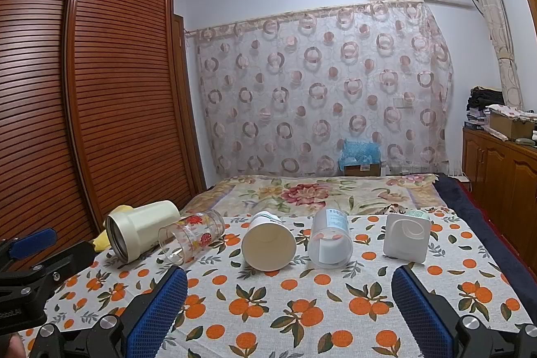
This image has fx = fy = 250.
In this photo, which edge of the paper cup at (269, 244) faces toward the yellow plush: left or right?
Answer:
Left.
Were both items moved onto the same ray from the camera without changing their distances, which would be the occluded one, the yellow plush or the paper cup?
Answer:
The yellow plush.
For a person standing opposite the camera and facing it, which side of the paper cup is the yellow plush on from their point of view, right or left?
Answer:
Right.
If the rule is 'grab the paper cup unless it is farther from the camera than the yellow plush', should the paper cup be grabbed?
Answer:
Yes.
